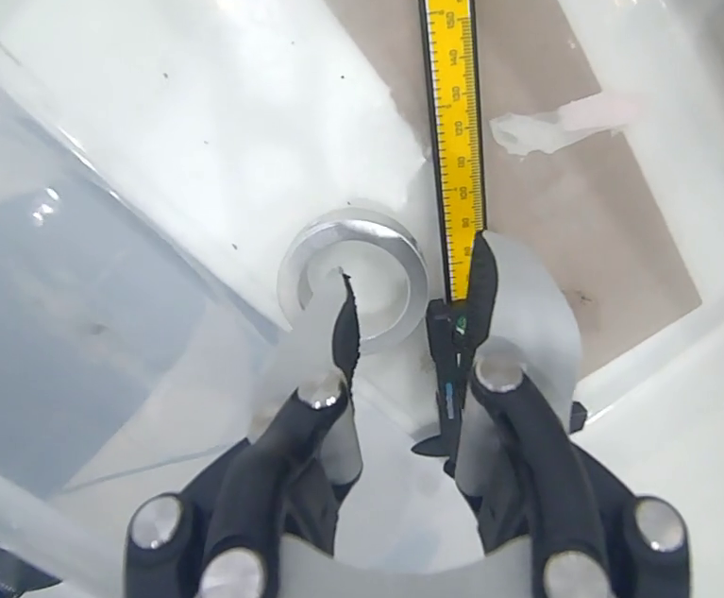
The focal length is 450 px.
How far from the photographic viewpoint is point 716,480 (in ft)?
0.680

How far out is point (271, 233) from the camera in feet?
0.513

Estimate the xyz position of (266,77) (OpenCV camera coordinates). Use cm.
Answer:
(-2.9, -6.7, 13.6)

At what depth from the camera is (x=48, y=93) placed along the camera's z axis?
140 mm

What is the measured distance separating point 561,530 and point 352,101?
0.125 m

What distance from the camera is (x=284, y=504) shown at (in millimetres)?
72

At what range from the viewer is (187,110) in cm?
14.1

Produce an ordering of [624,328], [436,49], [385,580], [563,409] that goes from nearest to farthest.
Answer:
[385,580] < [563,409] < [436,49] < [624,328]

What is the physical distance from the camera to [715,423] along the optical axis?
0.192 metres

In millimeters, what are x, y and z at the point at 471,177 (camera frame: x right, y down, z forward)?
(34, -38, 137)

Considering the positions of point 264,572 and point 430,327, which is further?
point 430,327

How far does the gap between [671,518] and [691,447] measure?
177mm

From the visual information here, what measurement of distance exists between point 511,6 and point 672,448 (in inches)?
7.94

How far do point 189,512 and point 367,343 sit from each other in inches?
3.78

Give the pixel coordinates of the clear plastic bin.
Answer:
(123, 37)

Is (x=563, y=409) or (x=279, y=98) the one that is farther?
(x=279, y=98)

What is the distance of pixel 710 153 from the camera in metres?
0.141

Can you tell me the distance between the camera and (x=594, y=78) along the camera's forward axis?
13.3 centimetres

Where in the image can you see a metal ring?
(397, 271)

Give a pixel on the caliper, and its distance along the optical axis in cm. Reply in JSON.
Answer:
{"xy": [447, 82], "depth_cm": 12.6}
